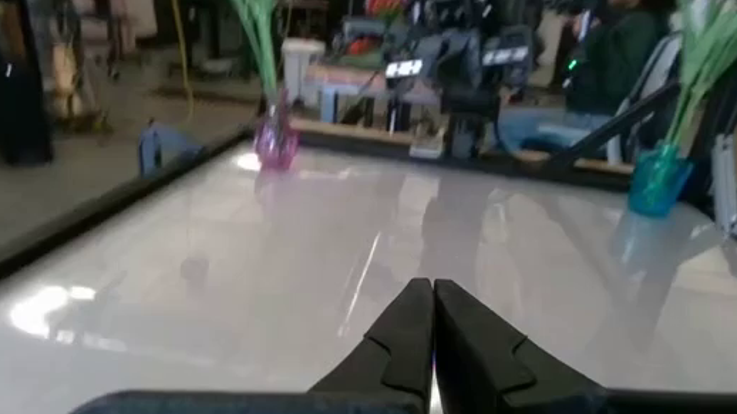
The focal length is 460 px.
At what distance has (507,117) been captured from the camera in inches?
81.23

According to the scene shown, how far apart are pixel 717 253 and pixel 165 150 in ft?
2.379

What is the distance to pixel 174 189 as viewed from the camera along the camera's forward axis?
0.579 meters

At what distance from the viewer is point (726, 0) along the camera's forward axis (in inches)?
18.57

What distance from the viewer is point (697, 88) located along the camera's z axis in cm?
55.3

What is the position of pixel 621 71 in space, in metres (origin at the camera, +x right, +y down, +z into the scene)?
(0.983, -0.526, 1.750)

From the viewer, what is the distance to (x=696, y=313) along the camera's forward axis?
15.86 inches

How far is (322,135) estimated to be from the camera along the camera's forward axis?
81.5 centimetres

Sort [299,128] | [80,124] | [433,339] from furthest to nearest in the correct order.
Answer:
1. [80,124]
2. [299,128]
3. [433,339]

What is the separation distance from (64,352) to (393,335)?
1.066 feet

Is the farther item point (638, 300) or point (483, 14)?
point (483, 14)

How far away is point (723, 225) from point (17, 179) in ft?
10.640

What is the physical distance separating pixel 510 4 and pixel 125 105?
451.2 cm

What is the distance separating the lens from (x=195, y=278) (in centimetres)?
40.3

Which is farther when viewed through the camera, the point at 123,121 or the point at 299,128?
the point at 123,121

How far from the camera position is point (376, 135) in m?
0.849

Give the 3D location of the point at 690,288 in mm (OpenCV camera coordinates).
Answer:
(328, 82, 446)

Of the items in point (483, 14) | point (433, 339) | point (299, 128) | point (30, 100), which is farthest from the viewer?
point (30, 100)

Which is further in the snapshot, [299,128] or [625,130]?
[299,128]

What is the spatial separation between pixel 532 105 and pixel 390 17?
0.988 m

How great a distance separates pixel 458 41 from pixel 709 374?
0.405 meters

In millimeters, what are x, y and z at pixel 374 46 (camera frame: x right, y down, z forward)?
(36, -829, 2412)

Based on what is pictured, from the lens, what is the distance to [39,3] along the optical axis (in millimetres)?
3656
